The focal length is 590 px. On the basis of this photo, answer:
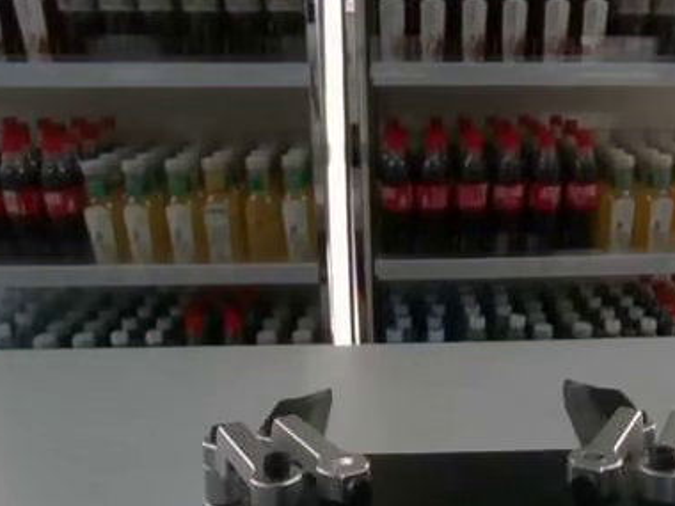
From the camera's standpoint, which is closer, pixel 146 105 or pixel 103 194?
pixel 103 194

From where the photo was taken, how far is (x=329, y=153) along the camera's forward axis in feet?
3.172

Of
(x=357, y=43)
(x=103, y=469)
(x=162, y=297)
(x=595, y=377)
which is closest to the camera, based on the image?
(x=103, y=469)

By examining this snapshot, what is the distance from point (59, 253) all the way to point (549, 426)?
103.8 centimetres

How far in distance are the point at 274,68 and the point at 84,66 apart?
12.59 inches

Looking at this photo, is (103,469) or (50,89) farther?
(50,89)

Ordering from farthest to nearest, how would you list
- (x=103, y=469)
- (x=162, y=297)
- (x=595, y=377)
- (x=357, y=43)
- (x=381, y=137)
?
1. (x=162, y=297)
2. (x=381, y=137)
3. (x=357, y=43)
4. (x=595, y=377)
5. (x=103, y=469)

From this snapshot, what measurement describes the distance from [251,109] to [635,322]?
0.986m

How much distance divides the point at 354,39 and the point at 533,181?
411 millimetres

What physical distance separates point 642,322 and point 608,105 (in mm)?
554

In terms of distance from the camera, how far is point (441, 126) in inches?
48.97

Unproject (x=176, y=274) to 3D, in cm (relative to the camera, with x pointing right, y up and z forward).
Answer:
(-29.0, -4.1, 115.3)

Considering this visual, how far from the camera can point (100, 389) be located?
0.548 meters

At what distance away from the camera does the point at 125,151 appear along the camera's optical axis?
1246 millimetres

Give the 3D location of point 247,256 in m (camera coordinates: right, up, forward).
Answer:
(-0.166, -0.008, 1.176)

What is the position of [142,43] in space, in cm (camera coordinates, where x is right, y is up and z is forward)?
(-33.2, 36.5, 111.2)

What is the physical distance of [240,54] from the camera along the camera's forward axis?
1.119 m

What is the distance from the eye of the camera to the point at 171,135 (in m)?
1.466

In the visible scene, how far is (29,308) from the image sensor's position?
1.371 metres

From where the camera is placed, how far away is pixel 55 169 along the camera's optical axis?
3.806 feet

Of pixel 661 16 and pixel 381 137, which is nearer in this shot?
pixel 661 16

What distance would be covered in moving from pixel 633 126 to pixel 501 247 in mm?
559

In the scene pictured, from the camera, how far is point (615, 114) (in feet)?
4.422
